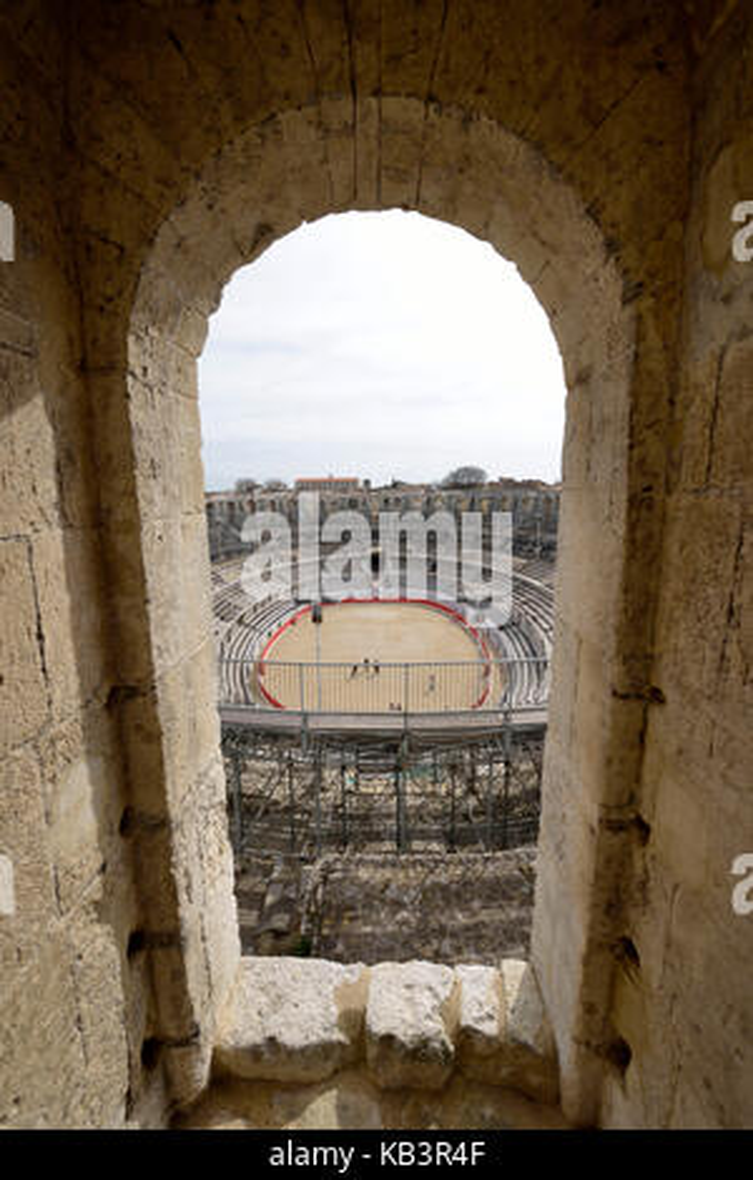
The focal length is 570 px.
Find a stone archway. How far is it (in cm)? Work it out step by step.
Location: (591, 505)
Edges: (342, 106), (583, 1115)
Span in pixels = sqrt((583 - 342)^2 + (1115 - 106)^2) = 1037 px
Real span ≈ 275.2 cm
Distance = focal length * real span / span in pixels = 570 * 275.2 / 1037 = 151.3 cm
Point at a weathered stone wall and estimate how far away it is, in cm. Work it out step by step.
Location: (380, 1050)
Edges: (219, 1050), (550, 1045)
Span in pixels = sqrt((550 - 219)^2 + (1050 - 1045)^2) = 331 px
Real span ≈ 105.9 cm
Distance = focal length * real span / span in pixels = 570 * 105.9 / 331 = 182.4 cm
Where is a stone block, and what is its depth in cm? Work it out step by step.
Location: (292, 1020)
Edges: (217, 1048), (365, 992)
Span in pixels = sqrt((365 - 217)^2 + (1048 - 992)^2) = 158 px
Real span ≈ 51.9 cm
Distance = focal length * real span / span in pixels = 570 * 51.9 / 158 = 187.2 cm
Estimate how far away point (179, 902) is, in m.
1.597
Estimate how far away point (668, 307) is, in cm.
130.6
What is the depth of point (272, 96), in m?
1.279
